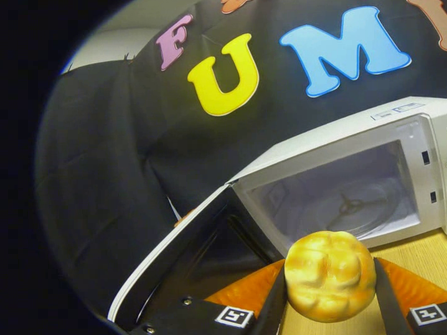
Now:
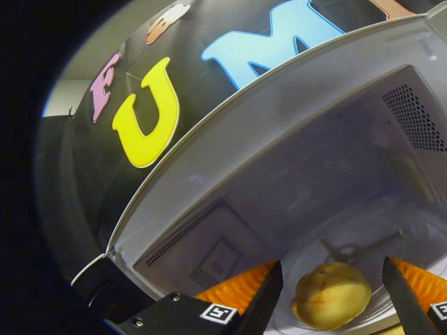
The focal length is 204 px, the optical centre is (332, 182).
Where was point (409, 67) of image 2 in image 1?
[398, 140]
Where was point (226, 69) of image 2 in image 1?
[301, 57]
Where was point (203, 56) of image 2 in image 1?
[282, 41]
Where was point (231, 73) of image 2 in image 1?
[304, 62]
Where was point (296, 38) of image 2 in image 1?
[359, 46]
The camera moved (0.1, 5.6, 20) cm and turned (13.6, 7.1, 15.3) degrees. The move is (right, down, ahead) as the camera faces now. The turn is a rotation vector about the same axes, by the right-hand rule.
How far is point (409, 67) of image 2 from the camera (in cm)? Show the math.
Same point in image 1: (398, 140)
Lens distortion: too large to triangulate
Estimated depth ≈ 9.3 cm
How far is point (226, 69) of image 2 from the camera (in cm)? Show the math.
Same point in image 1: (301, 57)
Lens distortion: too large to triangulate
Estimated depth ≈ 35.9 cm
